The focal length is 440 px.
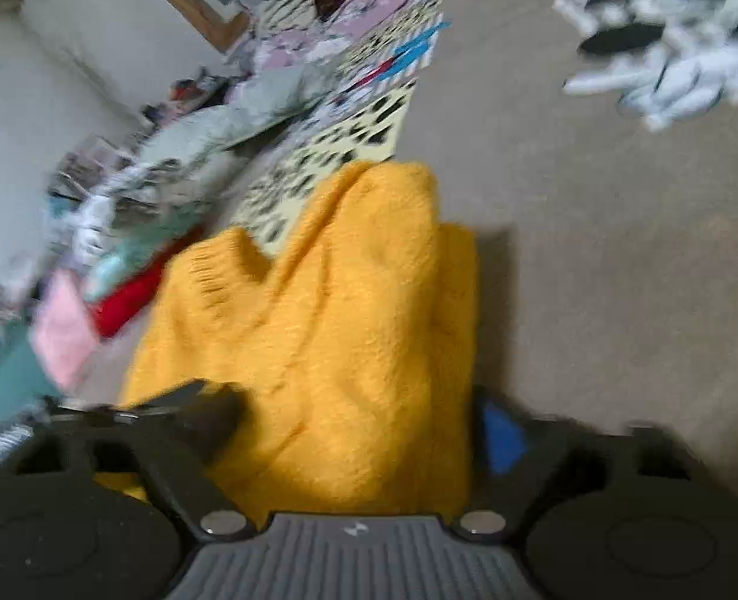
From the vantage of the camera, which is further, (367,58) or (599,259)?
(367,58)

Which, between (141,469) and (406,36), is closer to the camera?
(141,469)

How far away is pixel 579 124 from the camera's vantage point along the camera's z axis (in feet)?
0.68

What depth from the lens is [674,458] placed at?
6.8cm

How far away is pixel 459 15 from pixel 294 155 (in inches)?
12.71

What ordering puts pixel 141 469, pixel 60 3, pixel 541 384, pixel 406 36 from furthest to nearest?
pixel 60 3 > pixel 406 36 > pixel 541 384 > pixel 141 469

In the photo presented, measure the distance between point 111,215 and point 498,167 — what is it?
51.2cm

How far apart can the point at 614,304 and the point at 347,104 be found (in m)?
0.52

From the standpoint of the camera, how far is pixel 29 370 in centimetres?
105.3

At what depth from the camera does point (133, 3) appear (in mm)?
1484

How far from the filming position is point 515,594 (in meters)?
0.04

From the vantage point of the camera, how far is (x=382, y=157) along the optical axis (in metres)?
0.34

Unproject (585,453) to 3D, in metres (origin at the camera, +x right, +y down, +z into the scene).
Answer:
(0.043, 0.030, 0.076)

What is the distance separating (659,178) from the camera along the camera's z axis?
0.15m

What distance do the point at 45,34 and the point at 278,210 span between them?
2.46 metres

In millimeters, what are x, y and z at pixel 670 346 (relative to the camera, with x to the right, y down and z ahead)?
(91, 15, 110)

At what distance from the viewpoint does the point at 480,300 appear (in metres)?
0.18

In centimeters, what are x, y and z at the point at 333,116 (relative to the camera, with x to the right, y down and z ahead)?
(-4.7, -25.2, 56.9)

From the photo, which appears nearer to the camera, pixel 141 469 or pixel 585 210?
pixel 141 469

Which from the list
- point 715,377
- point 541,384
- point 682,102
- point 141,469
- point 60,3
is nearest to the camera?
point 141,469

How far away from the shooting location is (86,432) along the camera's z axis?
0.07 metres

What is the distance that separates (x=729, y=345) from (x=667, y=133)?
0.11 metres

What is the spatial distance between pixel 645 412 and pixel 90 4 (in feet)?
8.14
